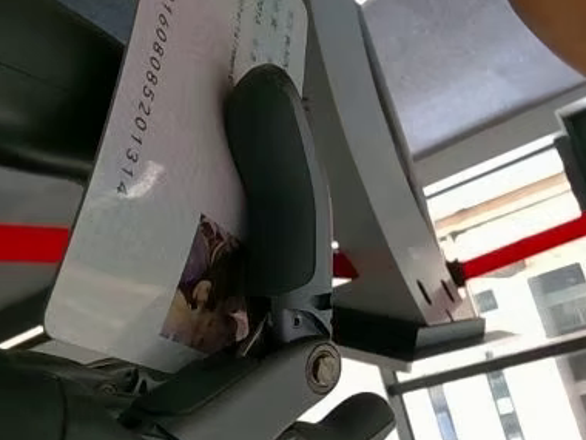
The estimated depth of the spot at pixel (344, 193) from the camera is 1.3 m.
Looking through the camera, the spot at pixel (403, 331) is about 1.2 m away.
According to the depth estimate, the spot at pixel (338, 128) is 1.3 m from the camera.
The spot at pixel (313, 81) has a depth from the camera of 1.3 m.
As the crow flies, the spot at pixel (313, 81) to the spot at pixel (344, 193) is 0.2 m.
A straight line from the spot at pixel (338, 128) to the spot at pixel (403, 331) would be 0.4 m long.
